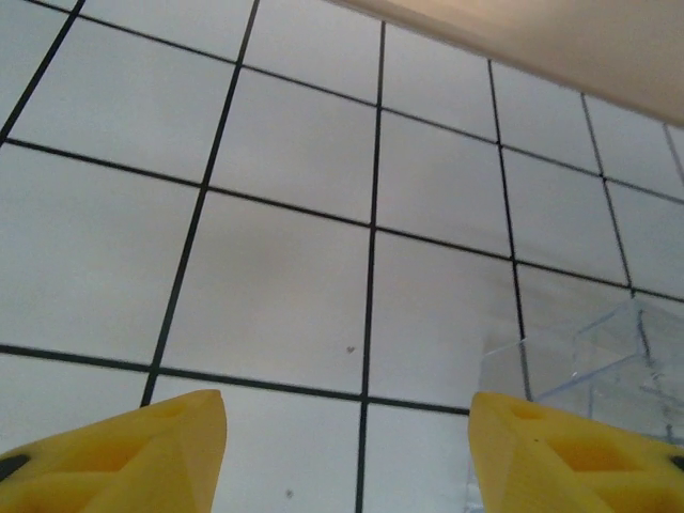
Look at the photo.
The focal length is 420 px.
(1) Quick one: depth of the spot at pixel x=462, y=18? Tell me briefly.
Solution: Somewhere near 37.4 cm.
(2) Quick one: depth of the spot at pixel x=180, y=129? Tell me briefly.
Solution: Somewhere near 24.3 cm.
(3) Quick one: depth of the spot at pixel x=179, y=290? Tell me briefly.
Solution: Somewhere near 20.4 cm.
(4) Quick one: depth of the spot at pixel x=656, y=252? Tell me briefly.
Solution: Somewhere near 32.7 cm.
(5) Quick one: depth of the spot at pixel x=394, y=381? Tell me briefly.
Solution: Somewhere near 21.8 cm.
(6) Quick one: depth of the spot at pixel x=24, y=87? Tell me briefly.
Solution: Somewhere near 22.4 cm.
